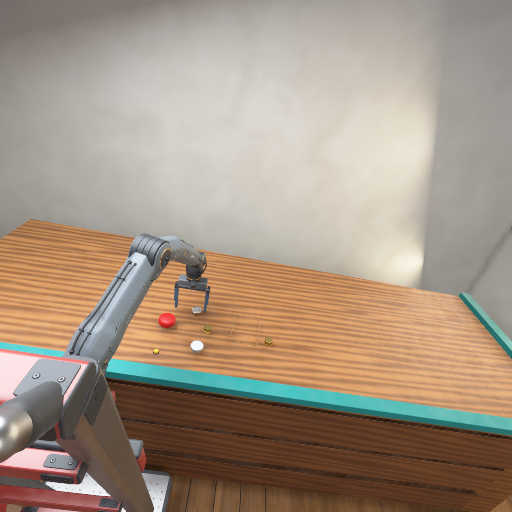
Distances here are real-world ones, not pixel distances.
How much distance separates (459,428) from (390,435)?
283 mm

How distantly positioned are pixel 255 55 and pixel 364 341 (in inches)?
71.57

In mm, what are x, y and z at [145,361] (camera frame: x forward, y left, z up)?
(1295, 446, -426)

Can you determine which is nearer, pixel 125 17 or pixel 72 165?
pixel 125 17

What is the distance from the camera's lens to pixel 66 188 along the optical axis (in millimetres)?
2471

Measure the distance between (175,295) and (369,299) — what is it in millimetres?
1196

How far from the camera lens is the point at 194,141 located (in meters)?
2.27

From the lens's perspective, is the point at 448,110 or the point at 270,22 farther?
the point at 448,110

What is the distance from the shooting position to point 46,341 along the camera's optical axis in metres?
1.28

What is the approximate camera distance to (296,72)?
2.05 metres

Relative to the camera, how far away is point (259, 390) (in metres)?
1.24

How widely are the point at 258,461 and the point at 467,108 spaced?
97.42 inches

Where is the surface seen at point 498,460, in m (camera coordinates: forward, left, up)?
(1.472, -1.112, -0.938)

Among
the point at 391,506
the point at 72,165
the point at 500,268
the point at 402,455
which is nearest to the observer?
the point at 402,455

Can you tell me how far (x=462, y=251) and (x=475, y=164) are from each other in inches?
28.96

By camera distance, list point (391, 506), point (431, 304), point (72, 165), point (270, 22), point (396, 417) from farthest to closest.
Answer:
point (72, 165), point (431, 304), point (270, 22), point (391, 506), point (396, 417)

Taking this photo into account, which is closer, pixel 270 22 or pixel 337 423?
pixel 337 423

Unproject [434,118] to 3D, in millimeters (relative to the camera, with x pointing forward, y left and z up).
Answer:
(2167, -1205, 928)

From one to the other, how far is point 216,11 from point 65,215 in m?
1.85

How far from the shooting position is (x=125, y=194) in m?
2.49

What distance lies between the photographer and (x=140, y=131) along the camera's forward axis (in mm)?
2247

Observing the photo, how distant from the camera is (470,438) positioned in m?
1.39

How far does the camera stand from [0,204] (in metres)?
2.55
